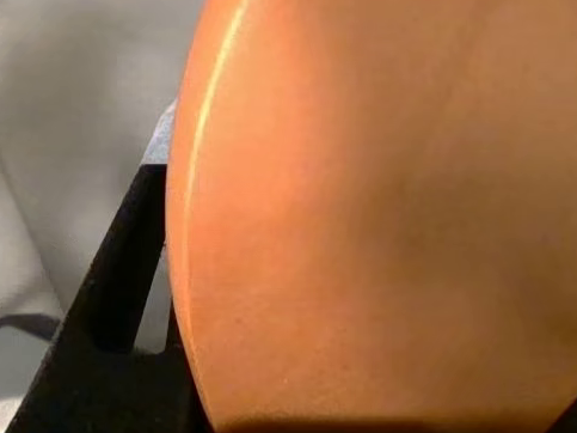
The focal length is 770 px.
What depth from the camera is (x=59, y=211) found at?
88.2 cm

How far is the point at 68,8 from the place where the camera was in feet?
3.01

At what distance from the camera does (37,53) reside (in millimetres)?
928

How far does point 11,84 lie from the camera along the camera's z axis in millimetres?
940

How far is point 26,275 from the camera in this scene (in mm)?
887

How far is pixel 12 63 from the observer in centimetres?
94.3

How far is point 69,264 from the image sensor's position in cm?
86.5
